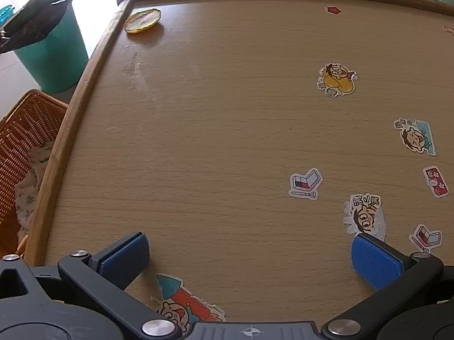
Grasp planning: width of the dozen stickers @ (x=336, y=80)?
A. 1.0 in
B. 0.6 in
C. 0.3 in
A
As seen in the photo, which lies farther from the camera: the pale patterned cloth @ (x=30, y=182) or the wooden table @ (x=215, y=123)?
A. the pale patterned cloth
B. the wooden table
A
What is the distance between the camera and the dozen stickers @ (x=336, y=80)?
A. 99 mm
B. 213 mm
B
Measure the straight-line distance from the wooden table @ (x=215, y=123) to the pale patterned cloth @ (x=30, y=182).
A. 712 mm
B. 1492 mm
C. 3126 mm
A
